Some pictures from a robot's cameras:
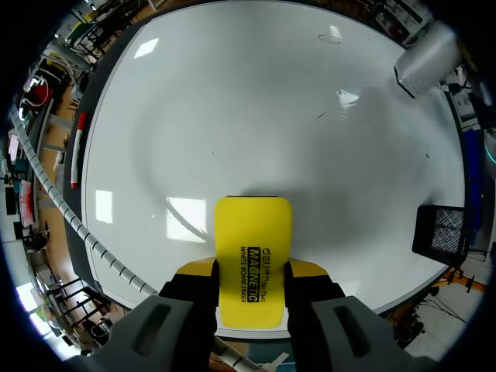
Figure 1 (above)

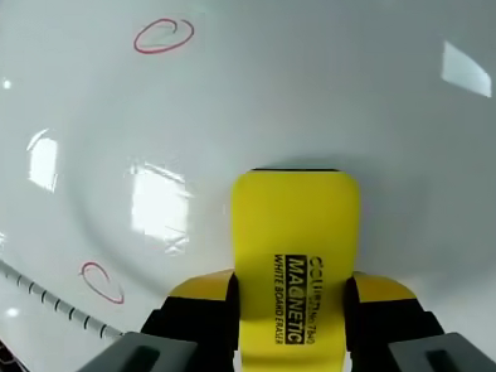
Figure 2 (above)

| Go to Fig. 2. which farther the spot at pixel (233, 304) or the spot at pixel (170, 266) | The spot at pixel (170, 266). |
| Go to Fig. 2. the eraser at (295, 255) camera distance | 0.09m. |
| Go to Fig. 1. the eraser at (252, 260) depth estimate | 0.09m. |
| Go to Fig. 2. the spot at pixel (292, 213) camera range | 0.09m. |
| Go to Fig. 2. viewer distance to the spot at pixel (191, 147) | 0.13m. |
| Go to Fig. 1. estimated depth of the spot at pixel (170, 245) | 0.15m. |
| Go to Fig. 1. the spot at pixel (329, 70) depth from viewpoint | 0.15m. |
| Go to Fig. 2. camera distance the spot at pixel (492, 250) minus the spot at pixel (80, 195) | -0.05m. |
